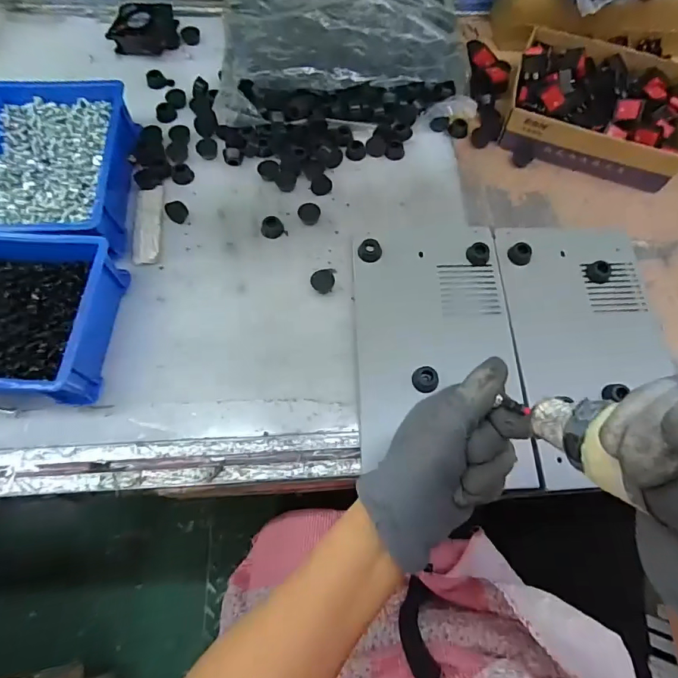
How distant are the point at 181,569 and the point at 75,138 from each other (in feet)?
3.050

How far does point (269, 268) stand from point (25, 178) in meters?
0.272

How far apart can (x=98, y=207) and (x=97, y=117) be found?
0.458 ft

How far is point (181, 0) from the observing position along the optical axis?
0.647m

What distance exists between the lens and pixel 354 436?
42.8cm

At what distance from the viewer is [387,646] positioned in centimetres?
44.1

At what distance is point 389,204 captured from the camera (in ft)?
1.718

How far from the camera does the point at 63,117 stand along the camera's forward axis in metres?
0.521

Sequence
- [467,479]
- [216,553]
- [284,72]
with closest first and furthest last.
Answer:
[467,479]
[284,72]
[216,553]

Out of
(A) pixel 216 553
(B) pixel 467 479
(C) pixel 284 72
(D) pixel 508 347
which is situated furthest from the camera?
(A) pixel 216 553

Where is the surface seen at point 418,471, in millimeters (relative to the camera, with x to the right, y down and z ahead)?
(50, 81, 281)

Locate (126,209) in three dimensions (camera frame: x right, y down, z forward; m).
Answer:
(-0.231, -0.143, 0.512)

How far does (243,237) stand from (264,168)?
8.9 centimetres

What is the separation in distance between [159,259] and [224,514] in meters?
0.777

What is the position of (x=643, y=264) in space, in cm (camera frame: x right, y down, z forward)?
(34.6, -8.5, 49.2)

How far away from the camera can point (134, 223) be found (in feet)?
1.674

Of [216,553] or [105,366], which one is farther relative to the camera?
[216,553]

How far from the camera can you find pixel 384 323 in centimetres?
45.7

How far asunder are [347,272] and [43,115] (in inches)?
15.14

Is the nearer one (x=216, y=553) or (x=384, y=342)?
(x=384, y=342)

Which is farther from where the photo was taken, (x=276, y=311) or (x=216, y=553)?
(x=216, y=553)

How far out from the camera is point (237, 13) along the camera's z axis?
22.71 inches

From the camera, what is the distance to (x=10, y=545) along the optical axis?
1.132 m
